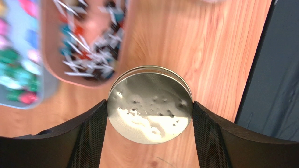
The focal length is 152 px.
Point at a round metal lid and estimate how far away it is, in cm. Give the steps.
Position in the image: (150, 94)
Edge pixels: (107, 104), (192, 104)
Apparent span = 192 - 107 = 85 px
Physical span: about 7.5 cm
Depth = focal length * physical span / apparent span = 152 * 7.5 / 85 = 13.4 cm
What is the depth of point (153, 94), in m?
0.13
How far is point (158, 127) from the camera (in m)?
0.14
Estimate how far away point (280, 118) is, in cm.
22.5
